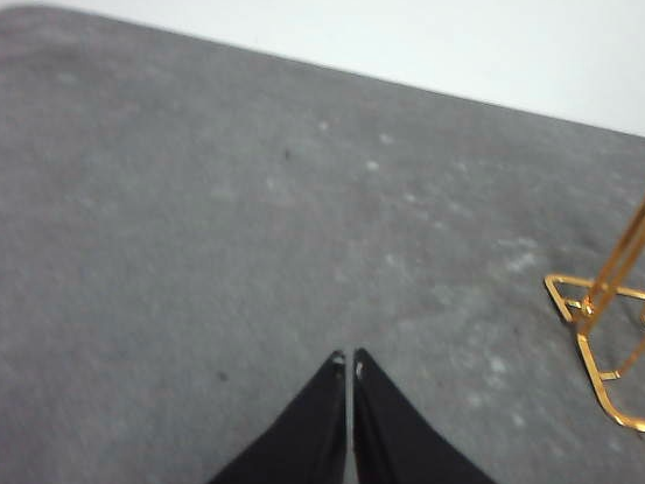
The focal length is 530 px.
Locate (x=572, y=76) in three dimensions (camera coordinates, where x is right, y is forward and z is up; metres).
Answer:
(0.335, 0.697, 0.223)

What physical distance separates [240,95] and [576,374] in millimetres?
413

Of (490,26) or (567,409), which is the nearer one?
(567,409)

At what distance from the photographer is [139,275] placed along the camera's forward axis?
304 millimetres

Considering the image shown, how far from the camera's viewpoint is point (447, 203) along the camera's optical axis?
0.450 metres

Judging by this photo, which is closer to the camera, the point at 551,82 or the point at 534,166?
the point at 534,166

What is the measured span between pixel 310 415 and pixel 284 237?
0.272m

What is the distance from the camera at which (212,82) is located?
0.568 meters

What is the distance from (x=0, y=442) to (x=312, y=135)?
0.364 meters

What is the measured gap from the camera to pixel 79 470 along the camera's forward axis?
20.9cm

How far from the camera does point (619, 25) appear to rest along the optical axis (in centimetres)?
65.7

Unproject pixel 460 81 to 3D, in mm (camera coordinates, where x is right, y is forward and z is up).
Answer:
(186, 709, 218)

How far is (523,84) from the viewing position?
27.84 inches

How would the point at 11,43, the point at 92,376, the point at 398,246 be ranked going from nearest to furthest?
the point at 92,376, the point at 398,246, the point at 11,43

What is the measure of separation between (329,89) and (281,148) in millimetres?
188

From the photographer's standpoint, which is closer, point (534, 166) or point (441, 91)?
point (534, 166)

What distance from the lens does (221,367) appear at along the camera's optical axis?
26.1 cm

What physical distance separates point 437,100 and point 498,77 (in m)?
0.098

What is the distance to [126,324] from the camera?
0.273m

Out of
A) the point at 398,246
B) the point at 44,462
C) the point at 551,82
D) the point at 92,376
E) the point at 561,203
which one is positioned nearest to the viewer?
the point at 44,462

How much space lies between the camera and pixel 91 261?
0.306 metres

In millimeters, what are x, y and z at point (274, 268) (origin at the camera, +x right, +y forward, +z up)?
(-30, 332, -17)

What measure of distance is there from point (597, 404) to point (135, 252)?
0.912 feet
